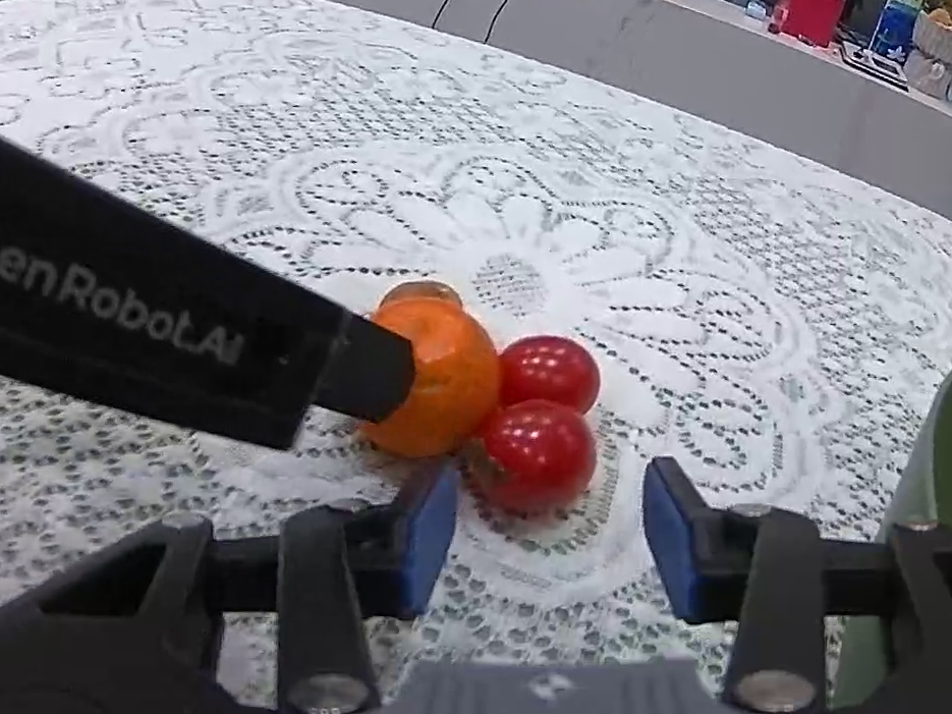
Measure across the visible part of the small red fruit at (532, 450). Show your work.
Actual size ~ 2.9 cm
Edges: (522, 401), (544, 509)
Size in pixels = sqrt((544 - 522)**2 + (509 - 401)**2) = 110 px
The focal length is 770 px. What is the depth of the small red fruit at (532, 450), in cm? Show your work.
Depth = focal length * actual size / size in pixels = 770 * 2.9 / 110 = 20.3 cm
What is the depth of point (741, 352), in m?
0.293
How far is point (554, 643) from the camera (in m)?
0.170
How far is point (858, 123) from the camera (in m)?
1.445
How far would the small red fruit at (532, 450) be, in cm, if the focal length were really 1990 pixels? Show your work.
Depth = focal length * actual size / size in pixels = 1990 * 2.9 / 110 = 52.5 cm
